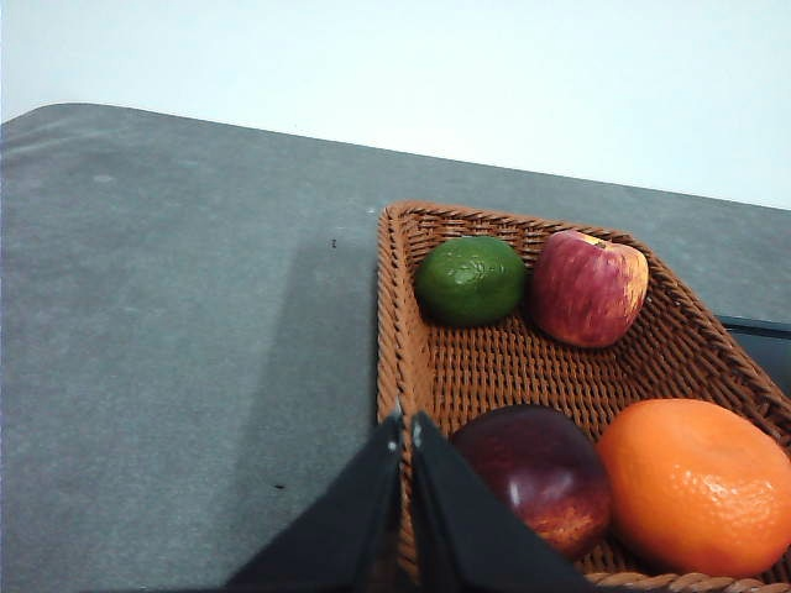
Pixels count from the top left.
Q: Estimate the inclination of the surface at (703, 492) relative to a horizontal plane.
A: 37°
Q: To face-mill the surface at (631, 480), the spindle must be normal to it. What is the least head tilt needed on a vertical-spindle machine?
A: 61°
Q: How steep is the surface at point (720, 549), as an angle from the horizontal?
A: 71°
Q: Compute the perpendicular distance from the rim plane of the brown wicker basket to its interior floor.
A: 5.5 cm
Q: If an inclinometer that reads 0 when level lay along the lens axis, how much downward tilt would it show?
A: 31°
